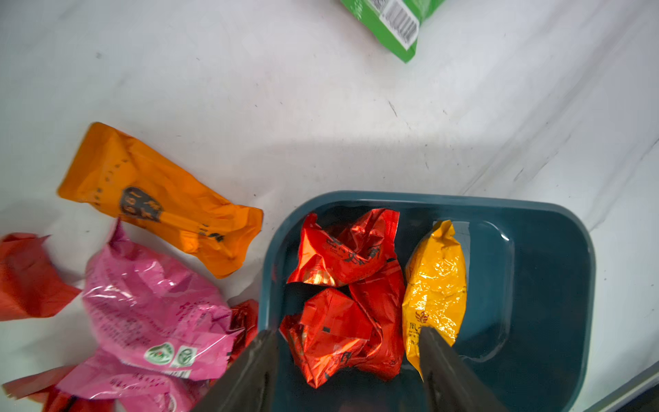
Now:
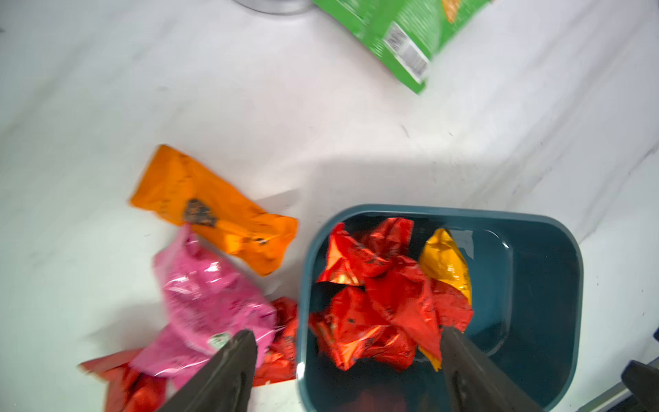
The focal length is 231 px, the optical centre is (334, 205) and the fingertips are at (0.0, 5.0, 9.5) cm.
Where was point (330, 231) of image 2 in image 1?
[299, 224]
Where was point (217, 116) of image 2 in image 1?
[168, 90]
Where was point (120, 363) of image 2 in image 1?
[44, 386]
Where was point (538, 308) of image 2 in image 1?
[544, 309]
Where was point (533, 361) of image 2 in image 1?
[538, 368]
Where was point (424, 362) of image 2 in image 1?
[412, 371]
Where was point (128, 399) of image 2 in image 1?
out of view
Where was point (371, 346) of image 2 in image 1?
[349, 358]
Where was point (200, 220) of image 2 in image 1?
[143, 213]
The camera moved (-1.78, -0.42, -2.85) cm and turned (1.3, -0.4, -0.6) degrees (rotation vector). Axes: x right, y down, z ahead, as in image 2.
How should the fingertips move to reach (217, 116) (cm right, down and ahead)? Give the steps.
Same point in image 1: (168, 90)
Lens distortion: small
Corrected for the turn = (168, 90) rotated by (-1.3, 0.4, 0.6) degrees = (173, 95)
Disparity in x = 173 − 217 = -44 px
Pixels from centre = 173 − 334 = -161 px
Depth = (focal length × move right − pixels from centre × move ahead) / disparity = (231 × (-1.78) − (-161) × (-2.85)) / (-44) = (-411.18 − 458.85) / (-44) = -870.03 / (-44) = 19.8 cm
Right of the camera ≈ -10.0 cm
Down from the camera ≈ -7.1 cm
Offset = (right, down, depth) − fingertips = (-10.0, -7.1, 19.8) − (0.0, 5.0, 9.5) = (-10.0, -12.1, 10.3) cm
Would closing now pinch that exact spot? no
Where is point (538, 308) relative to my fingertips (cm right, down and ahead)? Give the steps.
Same point in image 1: (544, 309)
Lens distortion: small
Corrected for the turn = (544, 309) rotated by (-1.3, 0.4, 0.6) degrees = (548, 318)
Disparity in x = 548 − 538 = 10 px
Pixels from centre = 548 − 334 = 214 px
Depth = (focal length × move right − pixels from centre × move ahead) / disparity = (231 × (-1.78) − 214 × (-2.85)) / 10 = (-411.18 − (-609.9)) / 10 = 198.72 / 10 = 19.9 cm
Right of the camera ≈ 17.6 cm
Down from the camera ≈ 8.4 cm
Offset = (right, down, depth) − fingertips = (17.6, 8.4, 19.9) − (0.0, 5.0, 9.5) = (17.6, 3.4, 10.4) cm
Would closing now pinch that exact spot? no
